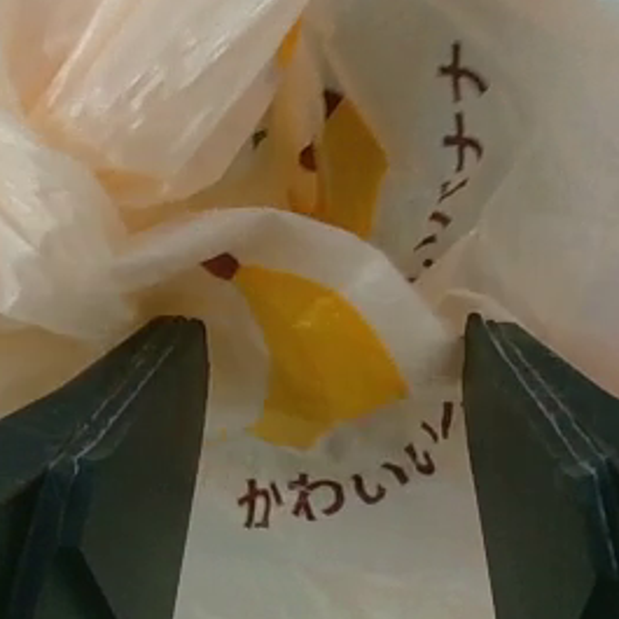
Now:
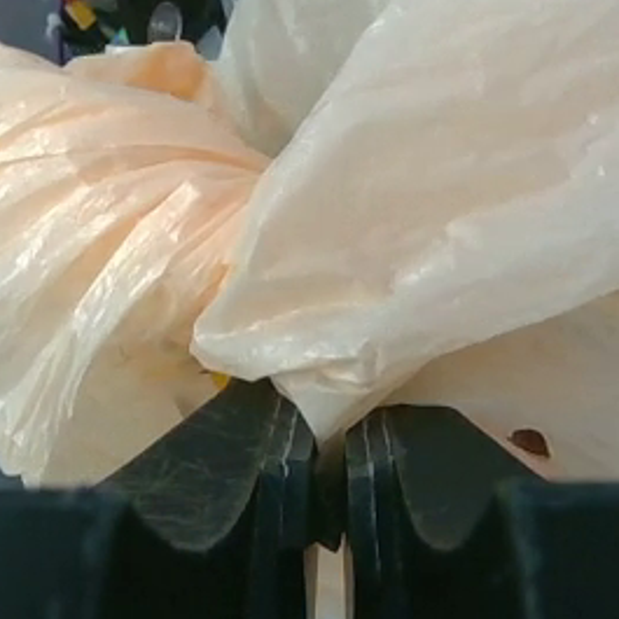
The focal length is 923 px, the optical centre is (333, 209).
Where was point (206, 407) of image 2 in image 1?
on the gripper
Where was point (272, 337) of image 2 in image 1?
moved
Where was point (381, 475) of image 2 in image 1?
on the gripper
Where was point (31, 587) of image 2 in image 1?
on the gripper
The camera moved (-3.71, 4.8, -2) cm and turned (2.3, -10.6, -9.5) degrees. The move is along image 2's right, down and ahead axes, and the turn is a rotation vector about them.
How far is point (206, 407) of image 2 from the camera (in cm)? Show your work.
In image 1: it moves with the camera, so can't triangulate
Estimated depth ≈ 10.1 cm
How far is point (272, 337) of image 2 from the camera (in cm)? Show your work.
In image 1: it moved, so can't triangulate
Estimated depth ≈ 10.7 cm
